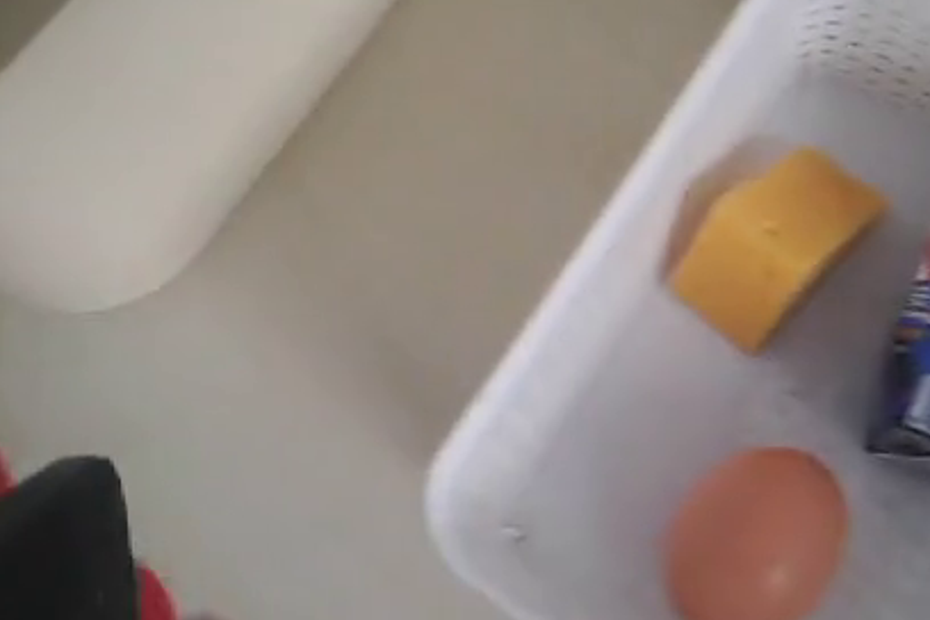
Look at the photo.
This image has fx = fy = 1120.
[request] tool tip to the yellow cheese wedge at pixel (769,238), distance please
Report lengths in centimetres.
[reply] The yellow cheese wedge at pixel (769,238) is 20.6 cm away.
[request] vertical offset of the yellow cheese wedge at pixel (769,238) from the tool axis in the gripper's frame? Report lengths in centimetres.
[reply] The TCP, moving up or down in the gripper frame to center on the yellow cheese wedge at pixel (769,238), needs to go 4.2 cm down.
